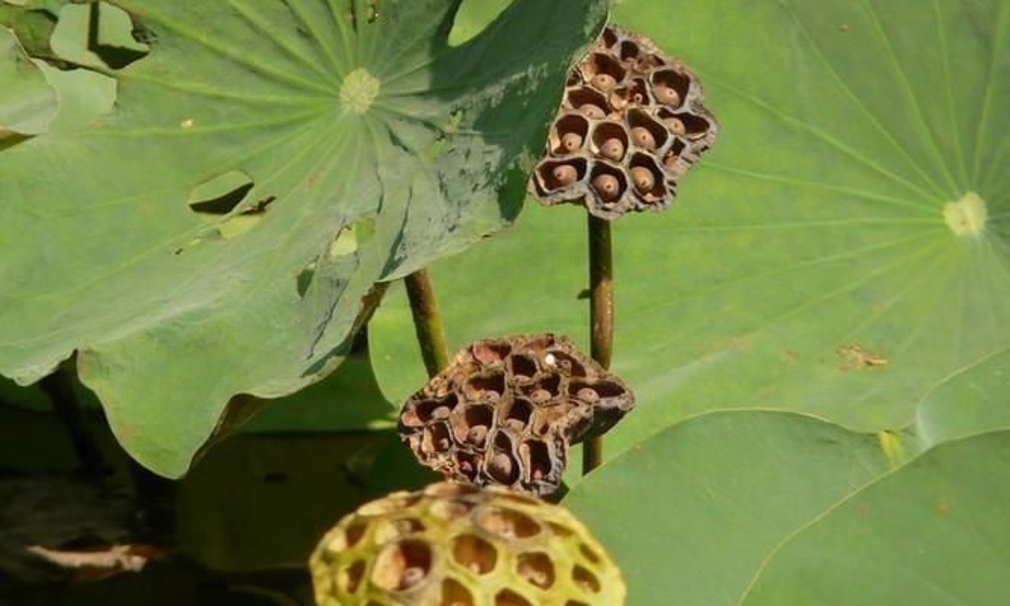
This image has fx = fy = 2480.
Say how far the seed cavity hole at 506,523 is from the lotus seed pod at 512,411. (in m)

0.149m.

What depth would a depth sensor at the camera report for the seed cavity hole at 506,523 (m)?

0.815m.

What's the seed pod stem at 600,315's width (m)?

0.009m.

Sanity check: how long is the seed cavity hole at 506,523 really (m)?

0.021m.

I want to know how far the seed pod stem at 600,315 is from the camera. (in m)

1.073m.

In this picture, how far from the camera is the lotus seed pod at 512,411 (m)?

0.961m.

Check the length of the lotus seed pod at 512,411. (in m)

0.088m.

